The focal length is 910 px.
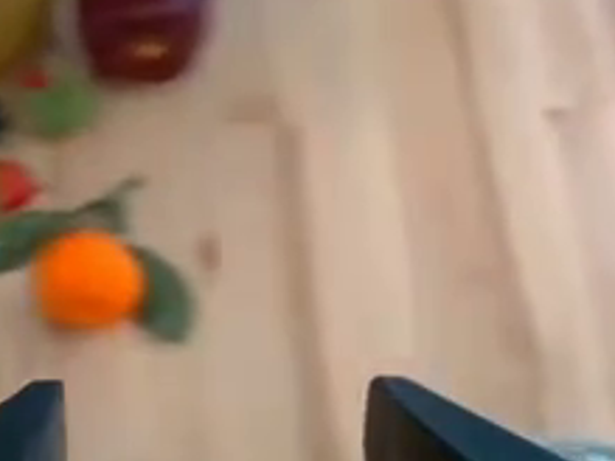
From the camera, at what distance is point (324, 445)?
0.396 meters

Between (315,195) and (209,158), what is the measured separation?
0.175 ft

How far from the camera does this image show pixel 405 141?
0.468 meters

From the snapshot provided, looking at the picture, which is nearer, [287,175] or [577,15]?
[287,175]

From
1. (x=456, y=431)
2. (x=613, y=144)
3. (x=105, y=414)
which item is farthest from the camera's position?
(x=613, y=144)

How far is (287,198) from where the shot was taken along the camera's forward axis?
17.26 inches

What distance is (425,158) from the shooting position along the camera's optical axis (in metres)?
0.467

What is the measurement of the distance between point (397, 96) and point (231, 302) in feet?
0.465

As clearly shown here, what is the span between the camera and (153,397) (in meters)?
0.384

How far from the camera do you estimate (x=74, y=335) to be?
385mm

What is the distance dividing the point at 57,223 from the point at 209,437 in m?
0.116

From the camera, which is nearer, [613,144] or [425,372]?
[425,372]

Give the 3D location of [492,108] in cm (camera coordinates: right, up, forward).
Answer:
(9.0, 6.1, 48.8)

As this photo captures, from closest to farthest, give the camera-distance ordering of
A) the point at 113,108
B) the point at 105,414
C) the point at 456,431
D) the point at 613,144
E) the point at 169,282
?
the point at 456,431 → the point at 105,414 → the point at 169,282 → the point at 113,108 → the point at 613,144

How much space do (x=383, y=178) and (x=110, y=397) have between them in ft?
0.558

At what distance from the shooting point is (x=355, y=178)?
452 mm

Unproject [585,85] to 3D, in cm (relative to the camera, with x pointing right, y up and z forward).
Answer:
(14.0, 7.4, 50.8)

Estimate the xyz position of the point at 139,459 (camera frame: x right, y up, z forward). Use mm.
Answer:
(-70, -95, 372)

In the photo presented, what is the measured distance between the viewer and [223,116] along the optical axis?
0.447 m

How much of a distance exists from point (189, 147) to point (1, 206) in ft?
0.314

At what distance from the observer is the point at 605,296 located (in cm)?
46.0

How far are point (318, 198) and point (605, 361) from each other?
0.494ft

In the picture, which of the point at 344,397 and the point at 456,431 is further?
the point at 344,397
